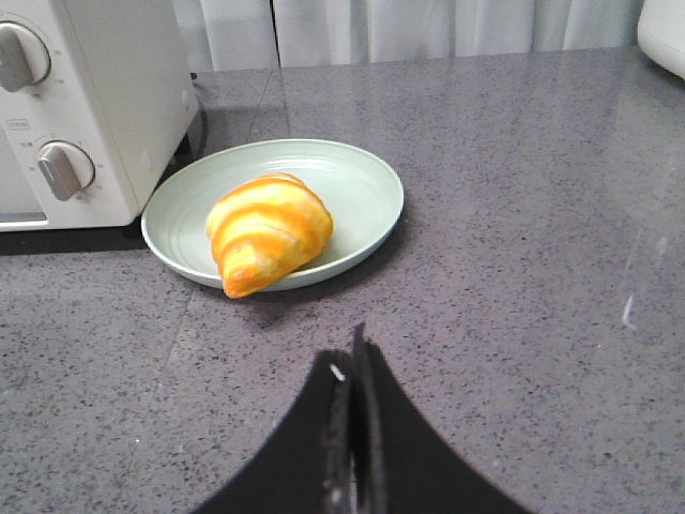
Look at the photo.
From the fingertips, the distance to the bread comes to 20.8 cm.
